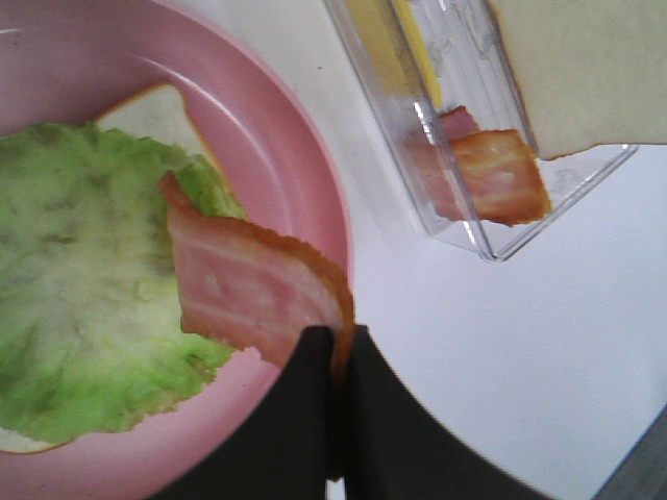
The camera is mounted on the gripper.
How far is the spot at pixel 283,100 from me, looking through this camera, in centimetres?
21.3 cm
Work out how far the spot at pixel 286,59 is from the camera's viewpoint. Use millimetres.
244 mm
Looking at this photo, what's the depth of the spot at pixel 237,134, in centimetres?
22.4 cm
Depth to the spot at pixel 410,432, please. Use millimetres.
75 mm
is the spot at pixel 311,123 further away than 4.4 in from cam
Yep
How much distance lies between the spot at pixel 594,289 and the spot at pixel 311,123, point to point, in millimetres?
269 mm
